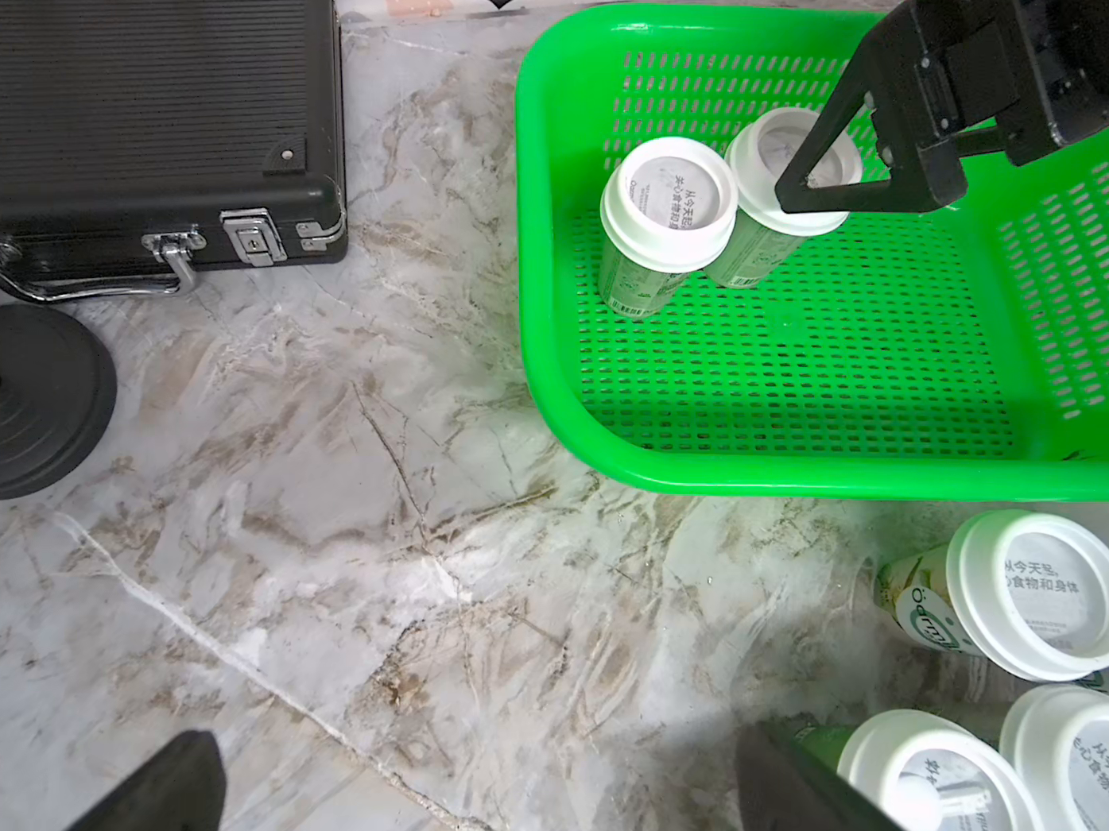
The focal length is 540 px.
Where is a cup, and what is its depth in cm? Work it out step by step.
Pixel: (668, 194)
Edge pixels: (603, 227), (731, 231)
Apparent size = √((731 - 603)² + (231 - 227)²) = 128 px
Real size ≈ 6.4 cm
Distance from the camera = focal length · real size / apparent size = 540 · 6.4 / 128 = 27.0 cm
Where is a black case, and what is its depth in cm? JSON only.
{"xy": [69, 117], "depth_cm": 30.6}
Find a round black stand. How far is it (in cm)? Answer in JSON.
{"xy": [1, 445], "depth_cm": 29.1}
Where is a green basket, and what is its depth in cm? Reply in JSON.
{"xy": [991, 349], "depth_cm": 35.0}
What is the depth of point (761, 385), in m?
0.334
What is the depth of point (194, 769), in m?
0.087
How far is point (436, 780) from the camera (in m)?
0.267
